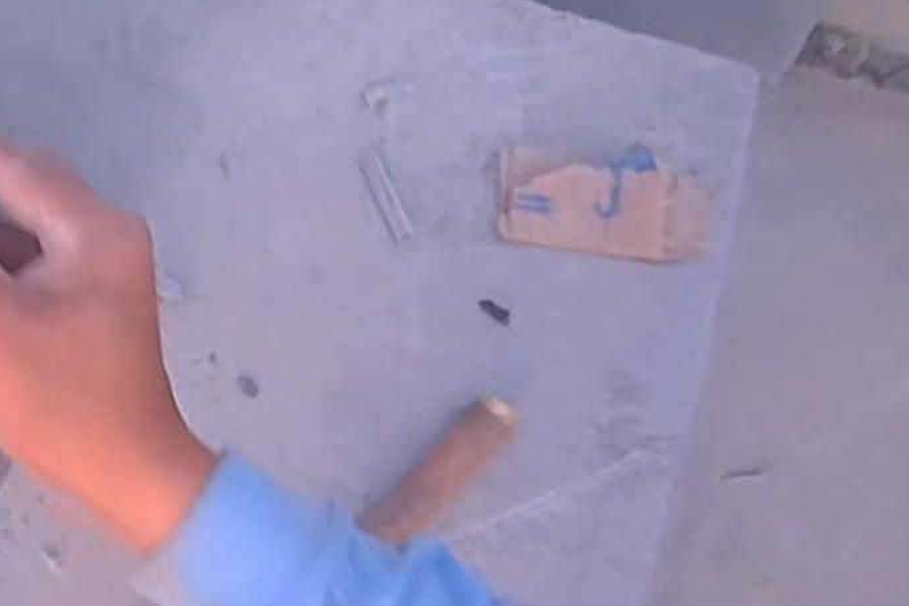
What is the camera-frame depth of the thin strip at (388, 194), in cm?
80.0
